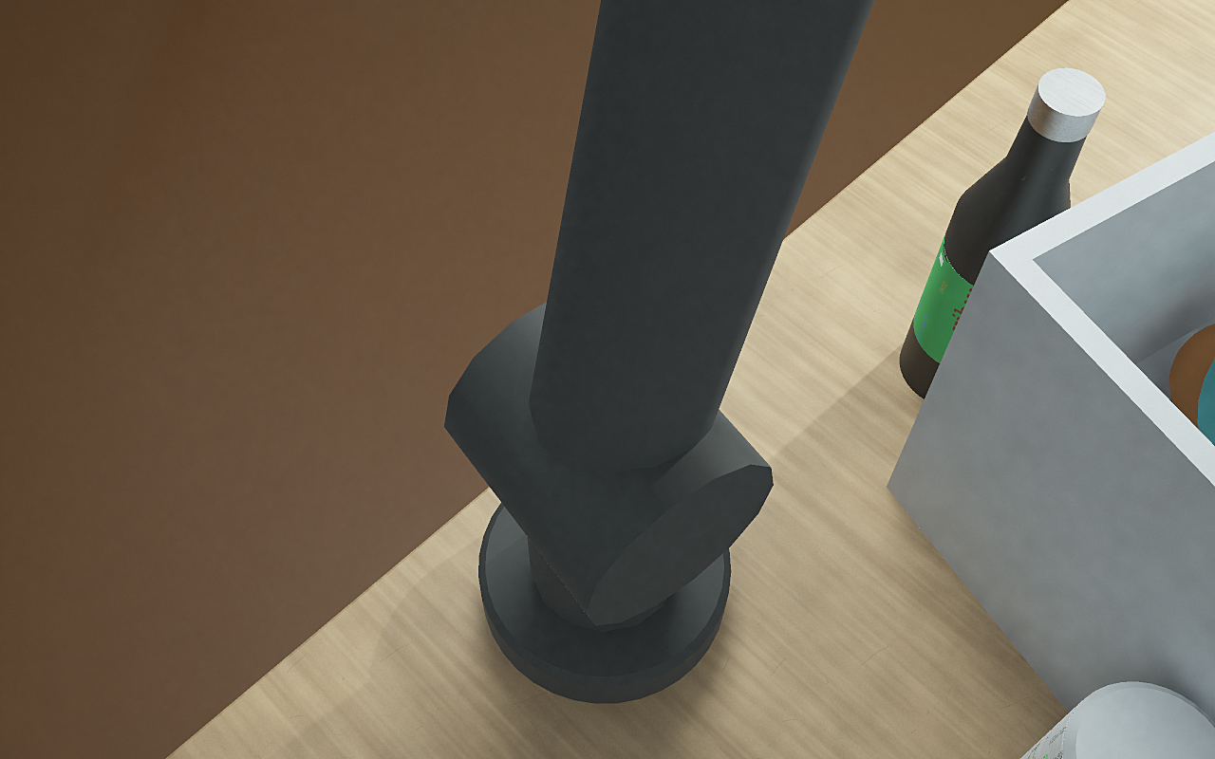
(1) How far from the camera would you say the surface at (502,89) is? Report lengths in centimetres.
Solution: 203.6 centimetres
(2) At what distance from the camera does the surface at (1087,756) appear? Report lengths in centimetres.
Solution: 52.9 centimetres
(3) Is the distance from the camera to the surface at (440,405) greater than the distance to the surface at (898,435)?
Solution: yep
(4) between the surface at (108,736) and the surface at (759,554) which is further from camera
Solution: the surface at (108,736)
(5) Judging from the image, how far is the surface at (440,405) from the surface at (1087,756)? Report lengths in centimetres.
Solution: 127.2 centimetres
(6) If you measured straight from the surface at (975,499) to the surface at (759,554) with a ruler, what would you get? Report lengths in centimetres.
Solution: 12.4 centimetres
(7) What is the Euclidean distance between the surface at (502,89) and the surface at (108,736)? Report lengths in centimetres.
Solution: 113.3 centimetres
